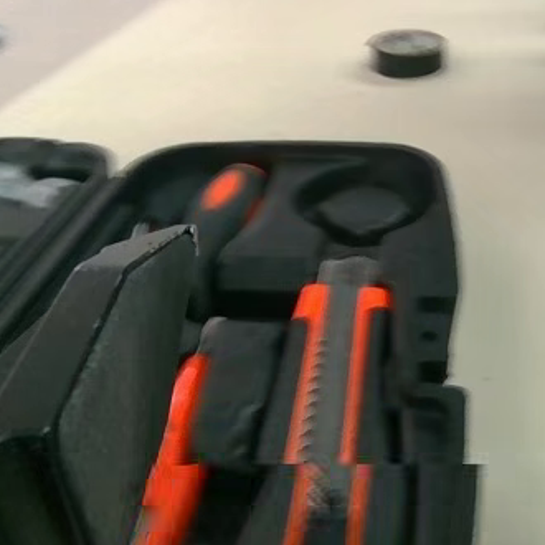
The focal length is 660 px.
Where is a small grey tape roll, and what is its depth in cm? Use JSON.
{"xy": [402, 53], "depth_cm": 41.3}
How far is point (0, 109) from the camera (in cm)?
42.3
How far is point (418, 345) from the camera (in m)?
0.183
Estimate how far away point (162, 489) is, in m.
0.149
